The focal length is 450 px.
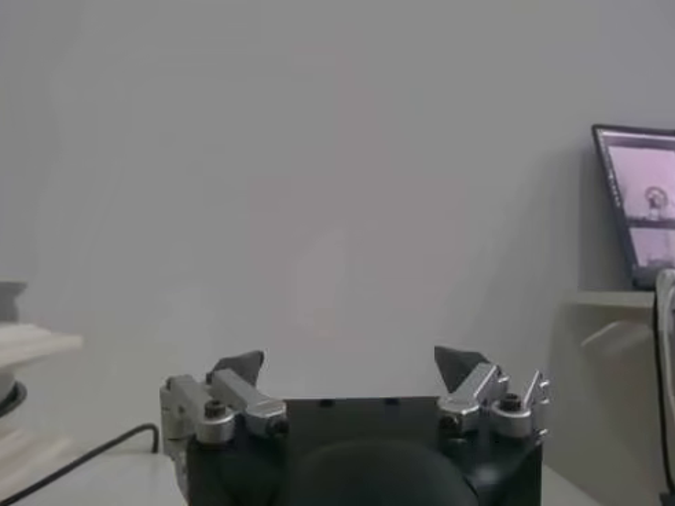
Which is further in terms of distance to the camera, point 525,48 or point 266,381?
point 525,48

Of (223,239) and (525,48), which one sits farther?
(525,48)

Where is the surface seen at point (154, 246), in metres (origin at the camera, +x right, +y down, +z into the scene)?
(-0.246, -0.008, 0.607)

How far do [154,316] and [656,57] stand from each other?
2.801 feet

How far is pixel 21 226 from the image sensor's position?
590 millimetres

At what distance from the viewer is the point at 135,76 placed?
2.028 feet

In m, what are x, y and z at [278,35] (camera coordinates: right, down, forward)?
(-0.084, -0.308, 0.644)

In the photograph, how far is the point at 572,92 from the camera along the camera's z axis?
0.691 meters

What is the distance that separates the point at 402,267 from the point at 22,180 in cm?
52.1

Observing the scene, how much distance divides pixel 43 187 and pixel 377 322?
1.583 ft

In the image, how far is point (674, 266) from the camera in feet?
1.983

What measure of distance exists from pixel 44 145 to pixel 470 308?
624 mm

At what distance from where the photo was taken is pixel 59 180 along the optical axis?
599 mm

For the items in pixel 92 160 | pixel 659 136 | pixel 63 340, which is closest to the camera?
pixel 63 340

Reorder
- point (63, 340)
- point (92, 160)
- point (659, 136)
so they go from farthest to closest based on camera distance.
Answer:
point (659, 136)
point (92, 160)
point (63, 340)

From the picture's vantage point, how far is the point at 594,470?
25.54 inches

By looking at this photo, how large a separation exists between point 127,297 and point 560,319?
611 millimetres

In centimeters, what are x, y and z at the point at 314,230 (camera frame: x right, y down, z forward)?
(-3.3, -3.1, 63.1)

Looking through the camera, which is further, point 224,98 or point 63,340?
point 224,98

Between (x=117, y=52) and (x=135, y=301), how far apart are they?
33.9cm

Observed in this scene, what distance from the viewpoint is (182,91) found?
2.047 ft

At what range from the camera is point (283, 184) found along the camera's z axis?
2.068 ft

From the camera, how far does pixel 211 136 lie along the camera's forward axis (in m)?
0.624
